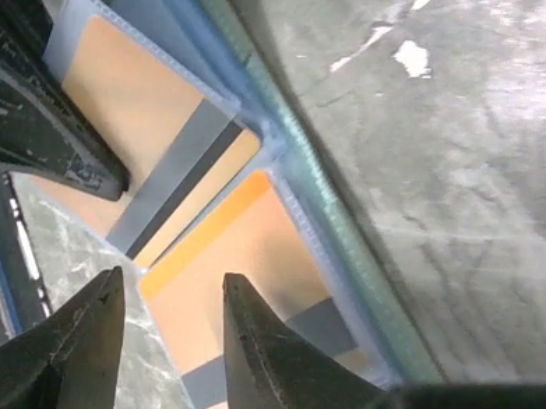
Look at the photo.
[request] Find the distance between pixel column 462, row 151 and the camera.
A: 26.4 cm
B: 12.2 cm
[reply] B
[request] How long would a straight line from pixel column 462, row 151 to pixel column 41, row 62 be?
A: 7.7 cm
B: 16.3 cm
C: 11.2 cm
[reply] C
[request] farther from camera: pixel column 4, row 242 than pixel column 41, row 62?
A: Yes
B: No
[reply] A
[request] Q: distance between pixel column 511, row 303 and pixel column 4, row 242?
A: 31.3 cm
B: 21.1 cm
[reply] A
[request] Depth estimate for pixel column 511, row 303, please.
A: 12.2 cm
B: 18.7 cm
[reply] A
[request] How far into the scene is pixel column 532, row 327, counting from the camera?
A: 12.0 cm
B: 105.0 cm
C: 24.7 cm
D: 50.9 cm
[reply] A
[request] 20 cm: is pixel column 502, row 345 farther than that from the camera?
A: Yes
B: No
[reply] B
